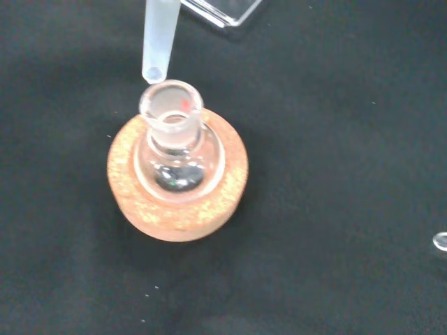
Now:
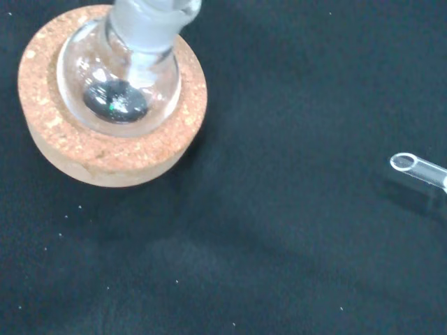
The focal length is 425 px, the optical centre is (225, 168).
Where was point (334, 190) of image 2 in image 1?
[374, 245]
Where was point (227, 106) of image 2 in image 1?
[272, 173]
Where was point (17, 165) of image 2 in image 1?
[107, 231]
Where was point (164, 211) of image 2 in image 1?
[218, 265]
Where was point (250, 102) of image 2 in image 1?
[293, 168]
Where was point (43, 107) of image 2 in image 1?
[123, 188]
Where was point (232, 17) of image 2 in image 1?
[277, 95]
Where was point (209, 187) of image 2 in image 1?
[256, 244]
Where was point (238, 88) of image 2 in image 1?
[282, 157]
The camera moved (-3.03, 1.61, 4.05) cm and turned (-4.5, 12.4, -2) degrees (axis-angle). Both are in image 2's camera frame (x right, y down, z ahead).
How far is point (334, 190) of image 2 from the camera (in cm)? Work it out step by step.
Same point in image 1: (374, 245)
Lens distortion: small
Without the rotation = (374, 245) rotated by (4.5, -12.4, 2) degrees = (274, 211)
Disparity in x = 274 − 334 = -60 px
Pixels from centre = 274 − 225 = 49 px
Depth = (focal length × move right − pixels from centre × move ahead) ÷ disparity = (425 × (-3.03) − 49 × 4.05) ÷ (-60) = (-1287.75 − 198.45) ÷ (-60) = -1486.2 ÷ (-60) = 24.8 cm
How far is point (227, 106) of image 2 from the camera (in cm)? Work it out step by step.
Same point in image 1: (272, 173)
Lens distortion: small
Without the rotation = (272, 173) rotated by (4.5, -12.4, 2) degrees = (180, 139)
Disparity in x = 180 − 227 = -47 px
Pixels from centre = 180 − 225 = -45 px
Depth = (focal length × move right − pixels from centre × move ahead) ÷ disparity = (425 × (-3.03) − (-45) × 4.05) ÷ (-47) = (-1287.75 − (-182.25)) ÷ (-47) = -1105.5 ÷ (-47) = 23.5 cm
